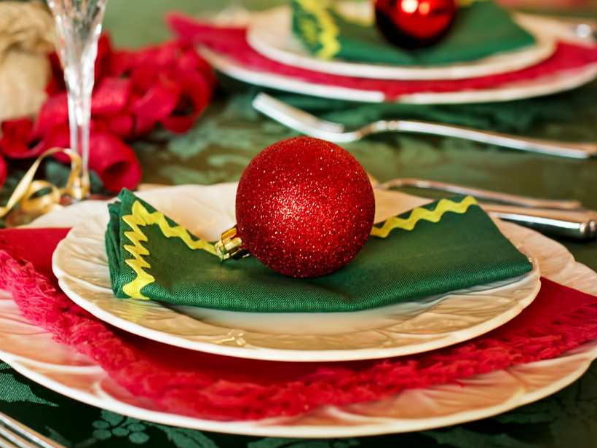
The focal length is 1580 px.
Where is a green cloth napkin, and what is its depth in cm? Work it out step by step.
Position in the image: (354, 286)
Endpoints: (109, 264), (526, 257)
Size in pixels = sqrt((526 - 109)^2 + (264 - 257)^2) = 417 px
True size ≈ 18.6 cm
Depth = focal length * true size / size in pixels = 1580 * 18.6 / 417 = 70.5 cm
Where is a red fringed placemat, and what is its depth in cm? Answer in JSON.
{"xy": [271, 382], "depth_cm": 64.3}
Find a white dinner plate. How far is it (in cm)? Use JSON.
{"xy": [318, 422], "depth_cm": 61.5}
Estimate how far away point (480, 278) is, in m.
0.686
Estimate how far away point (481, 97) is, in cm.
103.8
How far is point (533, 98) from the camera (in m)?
1.100
